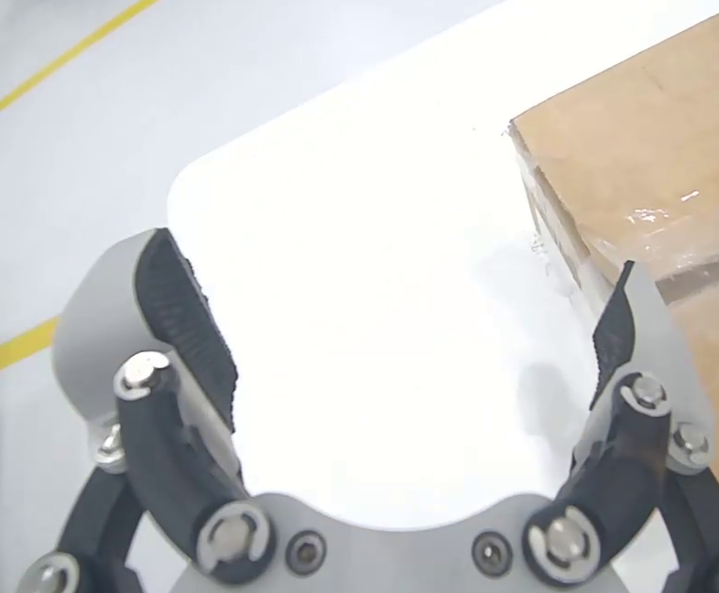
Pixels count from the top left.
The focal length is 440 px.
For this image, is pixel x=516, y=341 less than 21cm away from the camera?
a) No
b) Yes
a
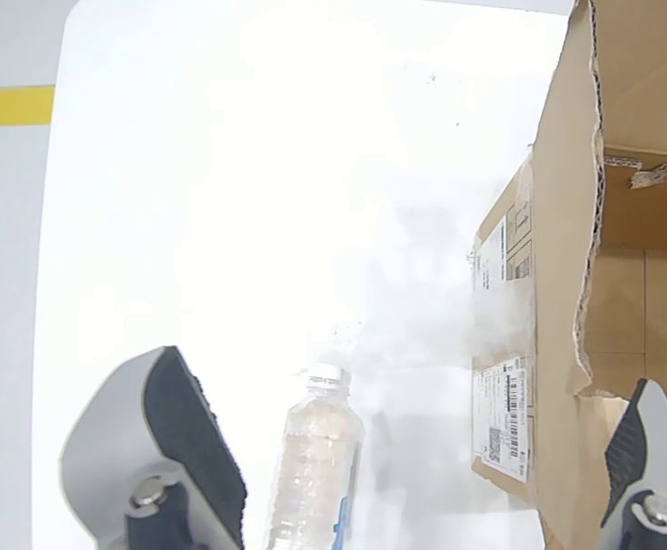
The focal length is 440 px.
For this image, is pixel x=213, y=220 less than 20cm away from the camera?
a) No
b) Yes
a
